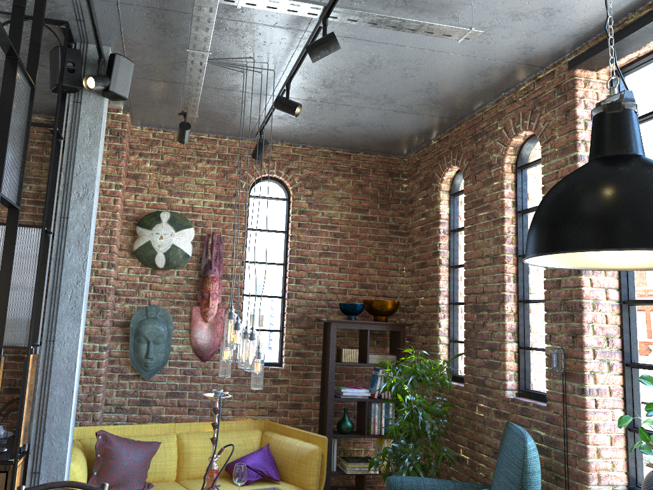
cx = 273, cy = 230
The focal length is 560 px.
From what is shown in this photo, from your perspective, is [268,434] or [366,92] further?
[268,434]

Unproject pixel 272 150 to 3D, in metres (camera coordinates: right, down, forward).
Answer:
(-0.01, -0.76, 5.34)

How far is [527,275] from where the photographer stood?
12.6 ft

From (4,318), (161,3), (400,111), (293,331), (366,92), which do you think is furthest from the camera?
(293,331)

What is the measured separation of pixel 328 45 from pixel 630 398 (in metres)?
2.51

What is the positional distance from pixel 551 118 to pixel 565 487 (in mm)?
2158

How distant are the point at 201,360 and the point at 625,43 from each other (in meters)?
3.81

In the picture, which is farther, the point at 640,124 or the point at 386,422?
the point at 386,422

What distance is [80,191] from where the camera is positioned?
3461 mm

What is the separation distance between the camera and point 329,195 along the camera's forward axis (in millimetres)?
5389

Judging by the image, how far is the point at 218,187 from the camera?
5.19 meters

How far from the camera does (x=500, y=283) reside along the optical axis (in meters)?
3.90

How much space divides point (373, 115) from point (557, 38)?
158 centimetres

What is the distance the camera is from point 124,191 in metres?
5.00

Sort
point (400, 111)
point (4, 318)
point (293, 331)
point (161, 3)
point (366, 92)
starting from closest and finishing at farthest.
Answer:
point (4, 318) < point (161, 3) < point (366, 92) < point (400, 111) < point (293, 331)

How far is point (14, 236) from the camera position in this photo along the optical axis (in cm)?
257

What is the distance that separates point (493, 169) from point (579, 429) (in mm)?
1828

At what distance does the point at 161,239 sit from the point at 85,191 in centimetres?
146

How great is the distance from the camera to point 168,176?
201 inches

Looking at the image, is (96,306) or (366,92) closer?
(366,92)

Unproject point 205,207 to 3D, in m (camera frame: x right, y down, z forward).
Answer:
(-0.62, -0.21, 5.13)

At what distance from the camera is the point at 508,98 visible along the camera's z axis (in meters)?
3.97

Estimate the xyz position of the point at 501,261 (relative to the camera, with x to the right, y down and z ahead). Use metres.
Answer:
(1.58, 0.22, 3.89)
